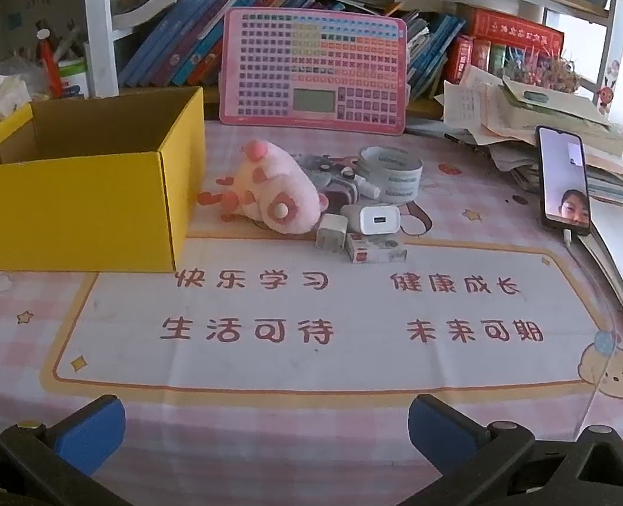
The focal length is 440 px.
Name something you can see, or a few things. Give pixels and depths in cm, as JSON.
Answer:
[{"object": "pink plush toy", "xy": [273, 188], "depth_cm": 41.9}, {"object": "pink keyboard toy", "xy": [314, 72], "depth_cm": 71.0}, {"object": "open yellow cardboard box", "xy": [72, 208], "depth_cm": 33.7}, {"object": "phone", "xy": [565, 181], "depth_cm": 52.6}, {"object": "small box", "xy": [377, 251], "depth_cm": 42.1}]

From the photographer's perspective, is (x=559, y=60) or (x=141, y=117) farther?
(x=559, y=60)

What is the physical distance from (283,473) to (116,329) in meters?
0.173

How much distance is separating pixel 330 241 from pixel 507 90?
0.460 metres

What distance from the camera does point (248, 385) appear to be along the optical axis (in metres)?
0.296

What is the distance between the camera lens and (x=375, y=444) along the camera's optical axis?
27.0 cm

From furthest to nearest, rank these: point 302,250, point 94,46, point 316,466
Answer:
point 94,46 → point 302,250 → point 316,466

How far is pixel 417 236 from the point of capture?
1.560ft

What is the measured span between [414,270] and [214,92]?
52.7 centimetres

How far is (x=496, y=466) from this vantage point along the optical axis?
6.9cm

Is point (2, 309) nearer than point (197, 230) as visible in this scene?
Yes

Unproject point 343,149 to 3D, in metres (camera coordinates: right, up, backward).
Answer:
(0.051, 0.160, -0.666)

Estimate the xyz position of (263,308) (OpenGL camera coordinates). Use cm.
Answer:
(-4.0, -4.6, -36.1)

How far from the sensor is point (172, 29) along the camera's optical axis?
72.3 cm

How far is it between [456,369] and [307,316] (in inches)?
5.05

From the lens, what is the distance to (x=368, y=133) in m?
0.733

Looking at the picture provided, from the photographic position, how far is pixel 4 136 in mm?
414

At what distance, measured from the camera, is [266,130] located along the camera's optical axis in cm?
70.6
